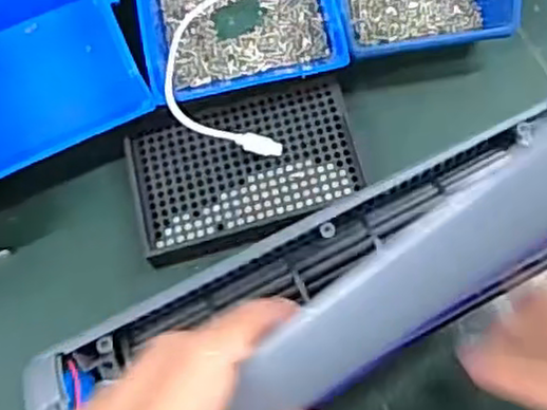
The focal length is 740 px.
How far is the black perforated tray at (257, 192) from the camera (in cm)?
45.0
